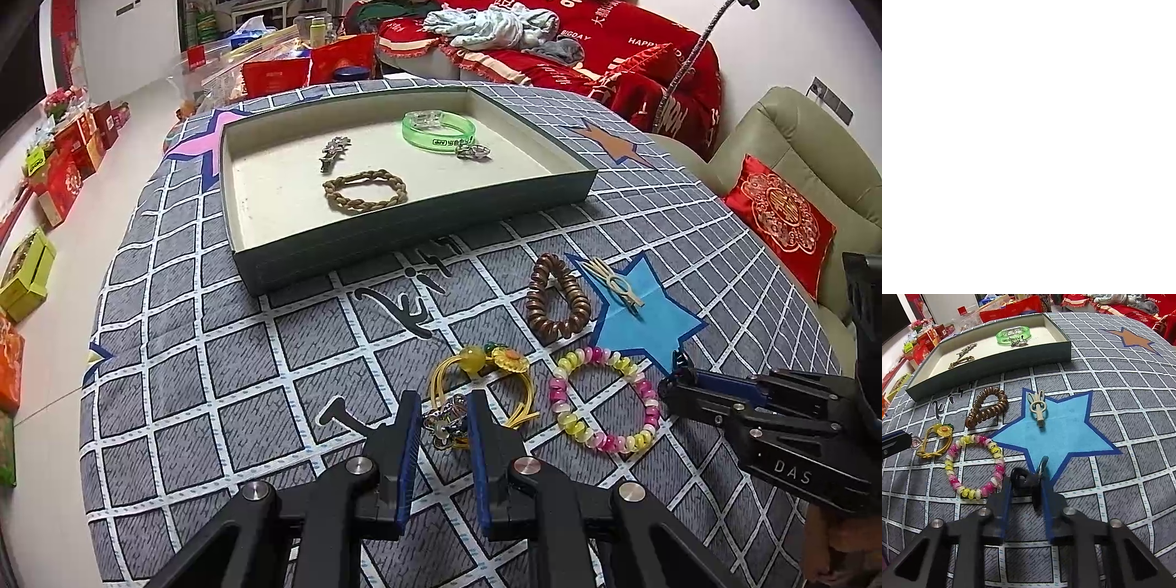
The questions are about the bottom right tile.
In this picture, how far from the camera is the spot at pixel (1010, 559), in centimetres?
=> 10.0cm.
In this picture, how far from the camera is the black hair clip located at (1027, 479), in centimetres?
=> 11.9cm.
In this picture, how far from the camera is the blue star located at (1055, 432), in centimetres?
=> 15.5cm.
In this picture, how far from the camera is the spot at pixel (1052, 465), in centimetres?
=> 13.8cm.
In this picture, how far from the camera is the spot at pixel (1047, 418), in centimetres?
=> 16.6cm.
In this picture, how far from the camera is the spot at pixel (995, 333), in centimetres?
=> 32.2cm.
